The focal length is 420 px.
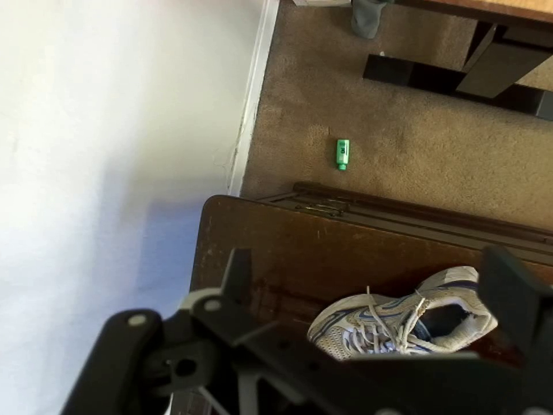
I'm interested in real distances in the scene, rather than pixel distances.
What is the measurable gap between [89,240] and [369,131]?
90.8cm

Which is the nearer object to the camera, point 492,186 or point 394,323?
point 394,323

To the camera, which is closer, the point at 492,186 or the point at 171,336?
the point at 171,336

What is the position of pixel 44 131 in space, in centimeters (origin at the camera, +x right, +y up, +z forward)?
(-35.7, 11.7, 66.3)

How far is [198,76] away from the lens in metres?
1.060

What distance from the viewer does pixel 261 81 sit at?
142.8 cm

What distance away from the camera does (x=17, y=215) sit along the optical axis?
2.150ft

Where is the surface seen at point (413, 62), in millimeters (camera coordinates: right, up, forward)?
(397, 420, 1216)

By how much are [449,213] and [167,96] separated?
862 millimetres

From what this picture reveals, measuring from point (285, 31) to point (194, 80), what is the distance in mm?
496

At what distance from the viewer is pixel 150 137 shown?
0.932 metres

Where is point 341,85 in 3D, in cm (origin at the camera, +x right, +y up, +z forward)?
(21.3, 39.7, 137.3)

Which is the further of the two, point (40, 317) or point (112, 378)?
point (40, 317)

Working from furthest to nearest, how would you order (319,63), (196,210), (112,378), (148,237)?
(319,63) → (196,210) → (148,237) → (112,378)

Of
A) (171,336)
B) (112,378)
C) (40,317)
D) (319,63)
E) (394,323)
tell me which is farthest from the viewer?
(319,63)

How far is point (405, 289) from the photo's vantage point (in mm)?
618

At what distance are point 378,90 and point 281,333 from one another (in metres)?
1.352

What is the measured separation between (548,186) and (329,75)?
754 mm

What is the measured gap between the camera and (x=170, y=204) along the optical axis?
109.6 cm

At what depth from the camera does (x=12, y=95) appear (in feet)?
1.961

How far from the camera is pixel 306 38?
1.385 meters

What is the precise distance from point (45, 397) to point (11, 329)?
20.8cm

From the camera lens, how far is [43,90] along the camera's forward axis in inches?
25.27
